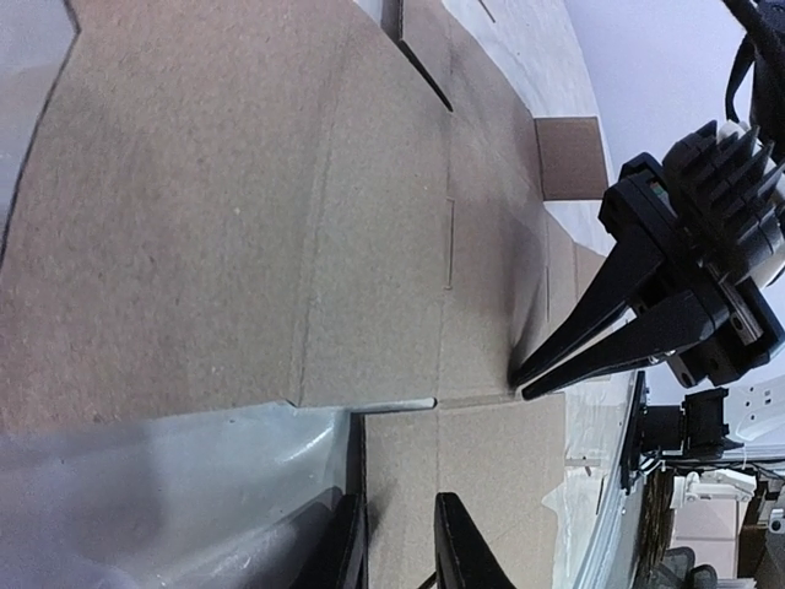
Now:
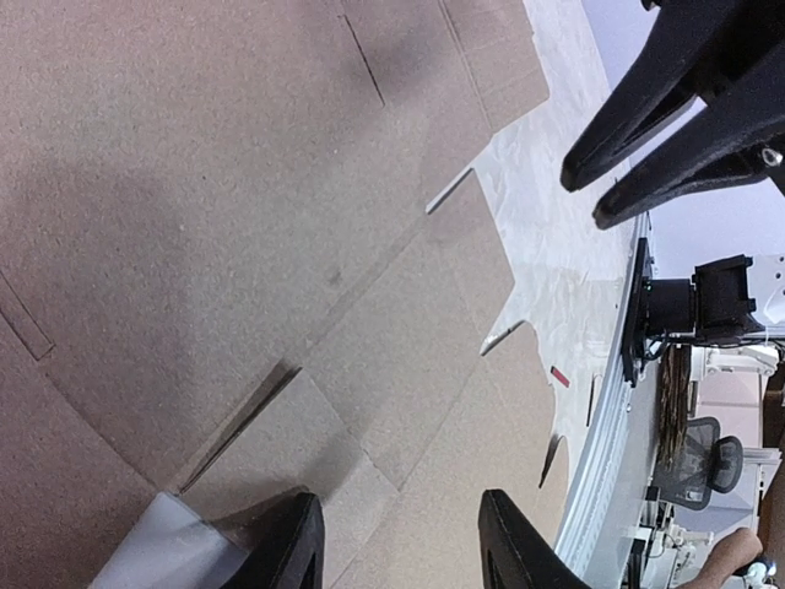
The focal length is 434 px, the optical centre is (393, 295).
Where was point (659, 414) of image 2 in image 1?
[642, 530]
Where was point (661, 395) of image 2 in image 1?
[645, 513]
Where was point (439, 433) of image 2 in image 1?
[534, 482]
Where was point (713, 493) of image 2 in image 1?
out of view
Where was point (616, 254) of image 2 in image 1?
[622, 383]
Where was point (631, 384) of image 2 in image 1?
[625, 492]
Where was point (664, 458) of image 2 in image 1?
[643, 572]
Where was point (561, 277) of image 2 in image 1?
[591, 394]
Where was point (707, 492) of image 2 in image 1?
out of view
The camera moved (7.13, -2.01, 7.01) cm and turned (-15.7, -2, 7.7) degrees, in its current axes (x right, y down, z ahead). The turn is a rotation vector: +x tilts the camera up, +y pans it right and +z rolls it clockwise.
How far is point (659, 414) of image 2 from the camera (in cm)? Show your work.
Same point in image 1: (642, 530)
Lens distortion: too large to triangulate
Estimated depth ≈ 70.6 cm
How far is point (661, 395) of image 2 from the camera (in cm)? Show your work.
Same point in image 1: (645, 513)
Lens distortion: too large to triangulate
Estimated depth ≈ 68.7 cm
